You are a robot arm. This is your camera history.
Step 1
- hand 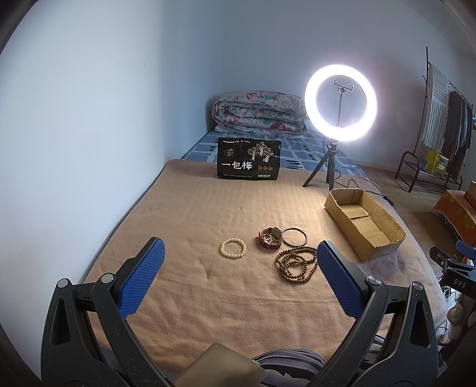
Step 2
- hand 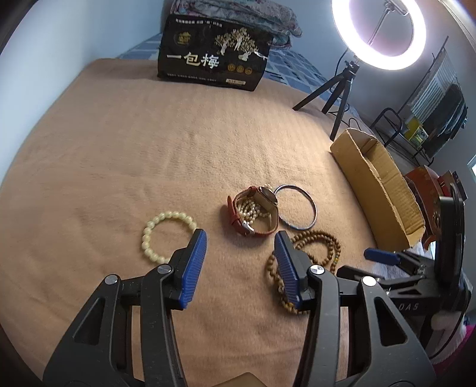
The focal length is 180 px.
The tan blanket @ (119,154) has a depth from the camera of 20.0 centimetres.
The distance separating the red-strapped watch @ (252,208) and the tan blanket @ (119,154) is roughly 18.6 centimetres.
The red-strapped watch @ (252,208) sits 21.1 centimetres from the camera.
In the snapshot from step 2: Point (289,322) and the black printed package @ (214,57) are 45.9 centimetres apart.
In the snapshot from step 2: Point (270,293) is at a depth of 16.8 centimetres.
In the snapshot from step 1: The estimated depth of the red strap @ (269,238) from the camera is 43.7 centimetres.
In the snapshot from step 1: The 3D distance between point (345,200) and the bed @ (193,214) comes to 50.2 centimetres.
